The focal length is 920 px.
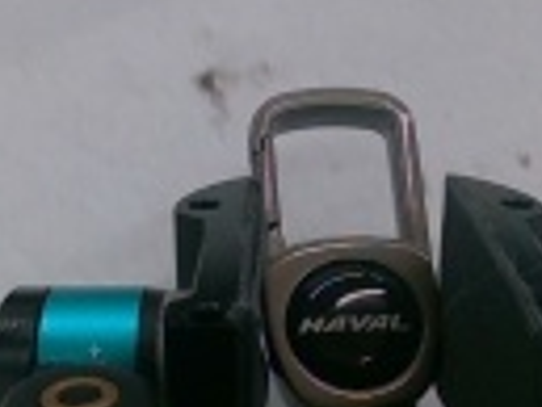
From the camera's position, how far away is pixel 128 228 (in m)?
0.136

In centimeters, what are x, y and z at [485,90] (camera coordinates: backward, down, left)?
(-15.3, -1.9, -3.6)

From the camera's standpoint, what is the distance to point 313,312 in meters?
0.097

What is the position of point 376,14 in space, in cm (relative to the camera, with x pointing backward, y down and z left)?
(-16.3, -3.3, -1.9)

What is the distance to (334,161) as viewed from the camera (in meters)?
0.136

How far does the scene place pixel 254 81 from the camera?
15.3 cm

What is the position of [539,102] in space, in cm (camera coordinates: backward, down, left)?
(-15.2, -1.7, -4.5)

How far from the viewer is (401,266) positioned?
9.9 cm

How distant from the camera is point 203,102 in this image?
151mm

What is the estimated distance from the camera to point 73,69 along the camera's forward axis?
15.4 cm

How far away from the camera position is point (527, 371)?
0.078 m

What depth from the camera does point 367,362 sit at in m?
0.097
